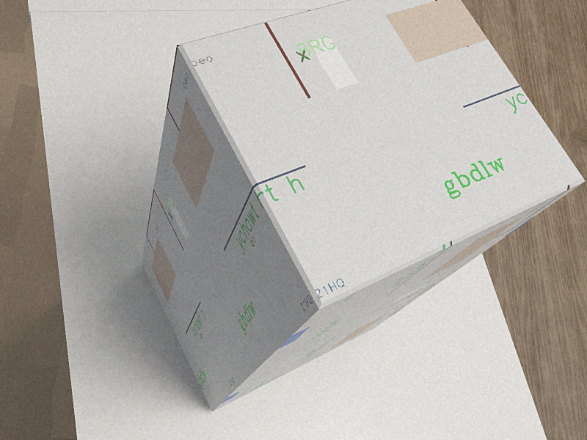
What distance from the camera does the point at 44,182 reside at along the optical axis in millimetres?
749

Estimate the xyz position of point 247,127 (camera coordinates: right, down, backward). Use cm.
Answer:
(-0.9, -1.9, -13.6)

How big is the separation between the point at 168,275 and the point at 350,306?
0.095m

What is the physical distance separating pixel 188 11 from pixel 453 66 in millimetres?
192

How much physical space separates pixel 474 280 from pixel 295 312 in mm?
180

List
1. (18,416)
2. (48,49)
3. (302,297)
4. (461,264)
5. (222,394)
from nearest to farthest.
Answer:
(302,297) → (461,264) → (222,394) → (48,49) → (18,416)

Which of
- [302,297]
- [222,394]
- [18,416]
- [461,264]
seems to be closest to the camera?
[302,297]

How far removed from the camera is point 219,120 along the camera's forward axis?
135mm

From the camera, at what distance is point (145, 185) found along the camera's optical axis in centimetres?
27.4

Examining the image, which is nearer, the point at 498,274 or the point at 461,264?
the point at 461,264

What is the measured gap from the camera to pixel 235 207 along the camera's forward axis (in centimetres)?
14.4

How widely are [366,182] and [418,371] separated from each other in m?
0.156

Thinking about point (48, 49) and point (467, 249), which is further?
point (48, 49)

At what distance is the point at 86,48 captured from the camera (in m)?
0.294

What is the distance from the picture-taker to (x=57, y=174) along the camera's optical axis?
0.267m

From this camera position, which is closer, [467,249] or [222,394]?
[467,249]

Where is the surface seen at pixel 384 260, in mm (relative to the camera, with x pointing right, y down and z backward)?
(18, 8, -132)

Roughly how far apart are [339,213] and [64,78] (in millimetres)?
195

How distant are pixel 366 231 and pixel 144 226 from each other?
153 mm

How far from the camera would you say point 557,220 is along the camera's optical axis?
2.112 m

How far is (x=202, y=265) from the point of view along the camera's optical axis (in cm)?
18.5

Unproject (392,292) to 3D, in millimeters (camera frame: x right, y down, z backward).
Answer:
(25, 18, -167)

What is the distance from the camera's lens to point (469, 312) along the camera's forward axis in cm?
29.0
